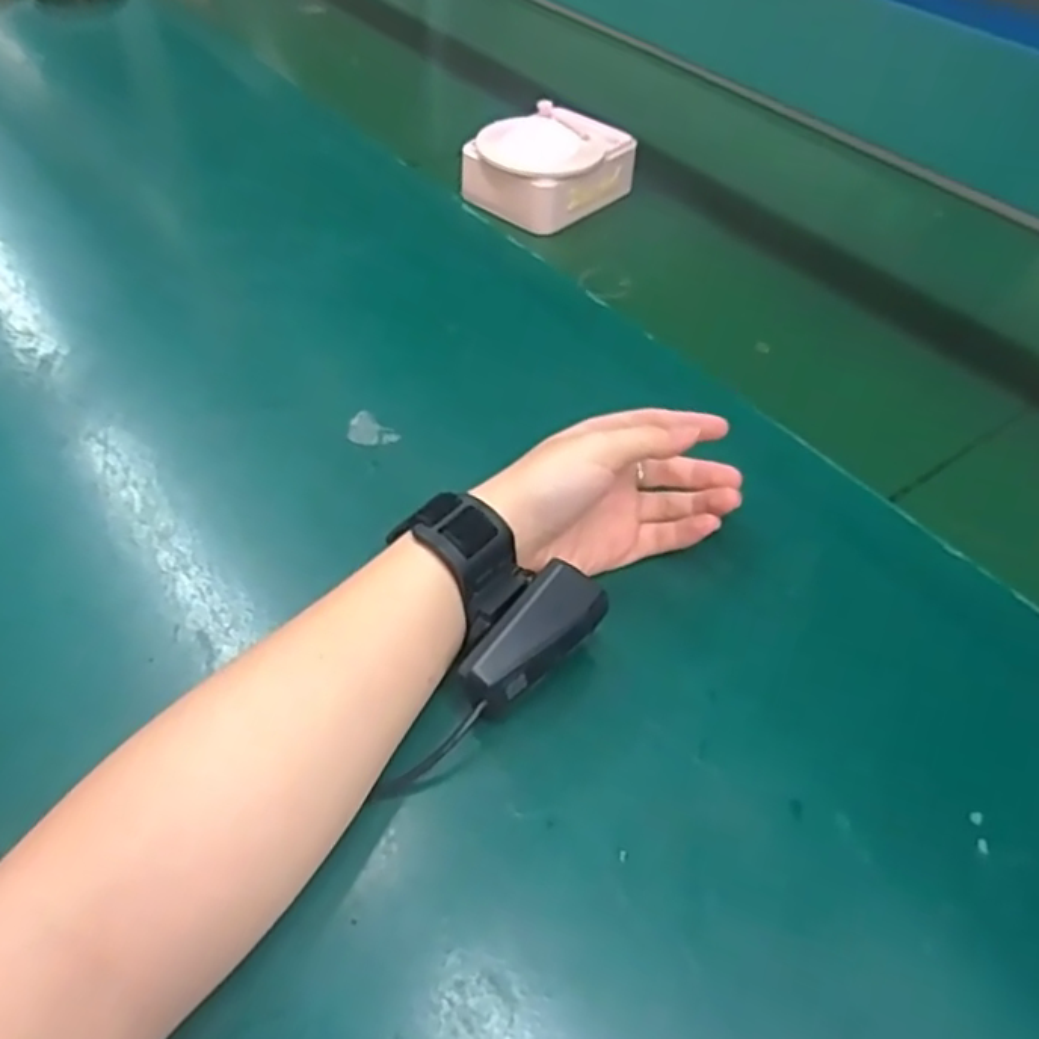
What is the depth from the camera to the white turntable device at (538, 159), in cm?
69.9
